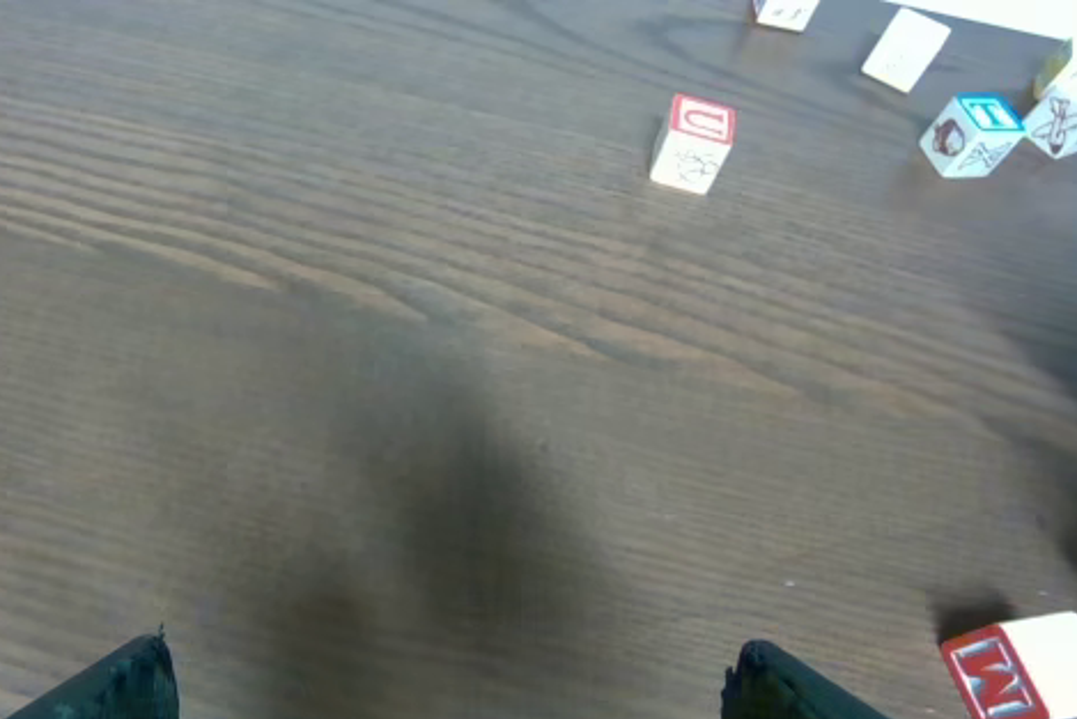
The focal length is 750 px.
To reach the small cream wooden block at (694, 141), does the white block at (977, 129) need to go left or right, judging by the image? -> Left.
Based on the image, is the small cream wooden block at (694, 141) more than 1.5 cm across? Write 1 for yes and 0 for no. -> 1
